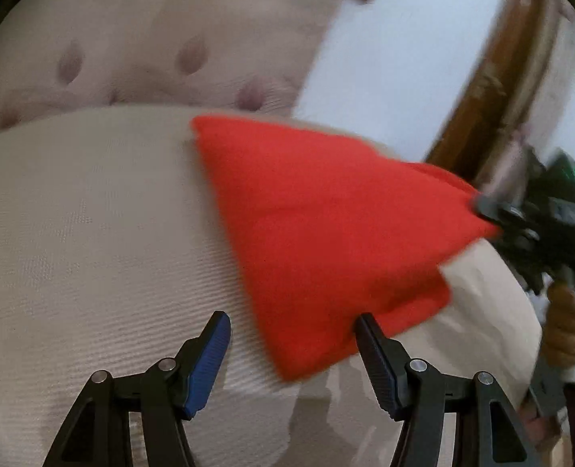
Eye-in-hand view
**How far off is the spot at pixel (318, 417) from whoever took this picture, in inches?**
I'd estimate 4.5 inches.

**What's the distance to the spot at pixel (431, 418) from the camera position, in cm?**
The spot at pixel (431, 418) sits about 4.4 centimeters away.

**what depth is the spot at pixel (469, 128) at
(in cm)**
It's about 70.9 centimeters away.

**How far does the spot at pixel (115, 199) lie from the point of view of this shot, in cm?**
Somewhere near 17.6 centimeters.

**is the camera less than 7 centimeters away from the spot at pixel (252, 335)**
Nope

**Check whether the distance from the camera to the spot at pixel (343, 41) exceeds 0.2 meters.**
Yep

